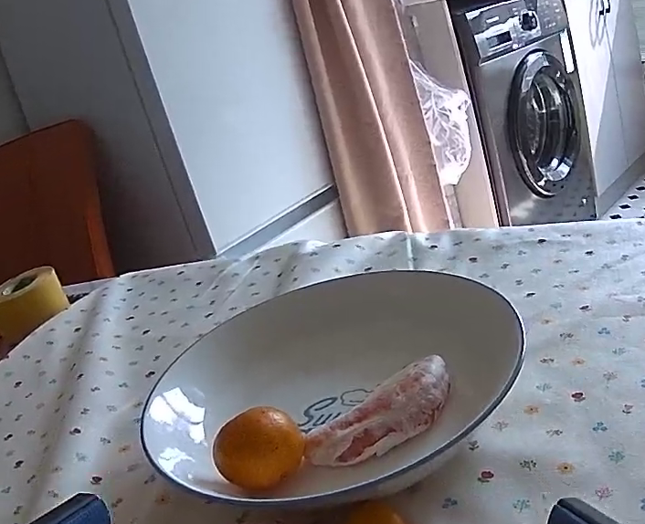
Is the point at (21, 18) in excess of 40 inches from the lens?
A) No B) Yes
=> B
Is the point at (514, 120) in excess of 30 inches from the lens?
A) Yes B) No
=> A
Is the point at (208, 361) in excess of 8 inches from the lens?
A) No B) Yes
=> B
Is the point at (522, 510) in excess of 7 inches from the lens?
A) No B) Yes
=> B
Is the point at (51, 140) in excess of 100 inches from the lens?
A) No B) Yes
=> A
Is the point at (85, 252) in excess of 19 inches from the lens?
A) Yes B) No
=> A
